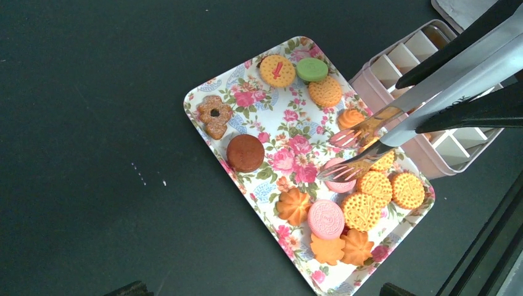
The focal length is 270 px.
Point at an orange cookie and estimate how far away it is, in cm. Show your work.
Pixel: (407, 185)
Edges: (407, 173), (409, 208)
Size in the image = sqrt((409 - 407)**2 + (208 - 173)**2) = 35 px
Physical size ~ 4.6 cm
Distance = focal length * physical size / size in the image = 270 * 4.6 / 35 = 35.5 cm
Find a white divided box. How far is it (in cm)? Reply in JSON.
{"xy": [456, 143], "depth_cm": 34.2}
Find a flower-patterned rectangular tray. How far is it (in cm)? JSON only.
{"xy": [277, 115], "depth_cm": 35.0}
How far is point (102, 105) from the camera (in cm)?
30.8
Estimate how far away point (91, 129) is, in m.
0.297
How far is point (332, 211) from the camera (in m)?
0.309
